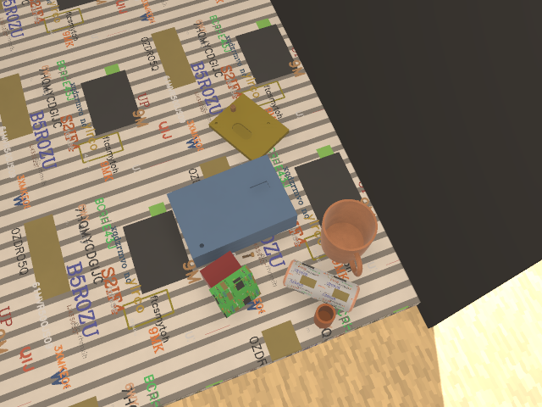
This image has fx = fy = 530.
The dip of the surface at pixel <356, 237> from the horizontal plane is 0°.
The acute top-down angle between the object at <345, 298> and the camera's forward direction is 67°.
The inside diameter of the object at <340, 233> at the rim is 9 cm.
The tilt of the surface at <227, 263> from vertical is 90°.
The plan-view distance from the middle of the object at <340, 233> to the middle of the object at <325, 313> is 16 cm.
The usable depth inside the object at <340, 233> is 9 cm.
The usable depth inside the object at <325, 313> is 4 cm.
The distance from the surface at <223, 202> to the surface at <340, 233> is 24 cm.
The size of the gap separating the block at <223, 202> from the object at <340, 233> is 5 cm.
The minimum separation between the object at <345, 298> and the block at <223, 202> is 7 cm.
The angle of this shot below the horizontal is 67°.
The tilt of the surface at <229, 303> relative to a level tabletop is 69°.
